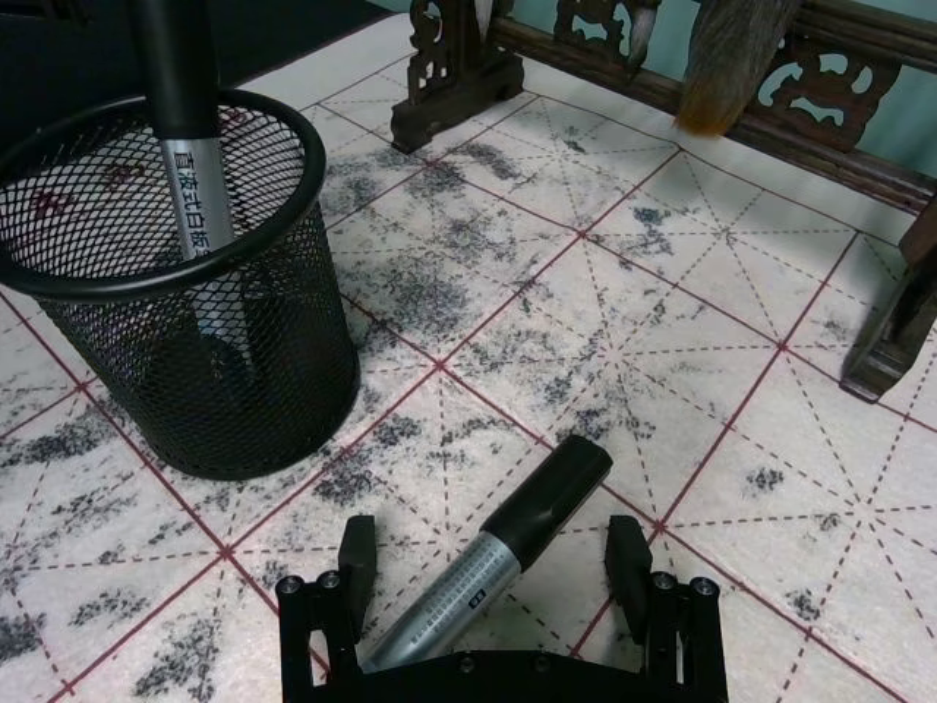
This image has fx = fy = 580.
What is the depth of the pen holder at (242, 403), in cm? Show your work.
True size ~ 12.1 cm
Edge pixels: (144, 102), (203, 477)
Size in the image = sqrt((203 - 144)**2 + (477 - 102)**2) = 380 px
Distance = focal length * true size / size in the image = 580 * 12.1 / 380 = 18.5 cm
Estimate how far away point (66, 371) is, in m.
0.23
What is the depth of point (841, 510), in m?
0.19
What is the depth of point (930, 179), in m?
0.21
